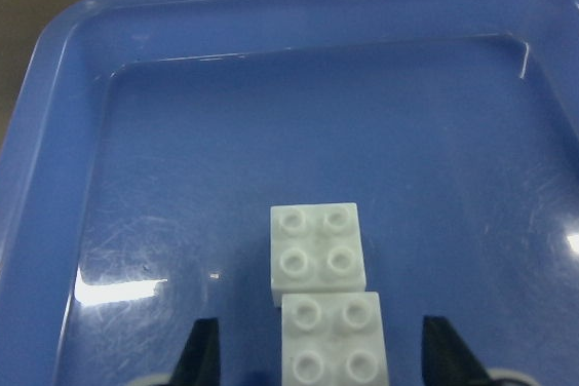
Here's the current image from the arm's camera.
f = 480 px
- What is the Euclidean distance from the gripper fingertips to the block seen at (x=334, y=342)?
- 11 mm
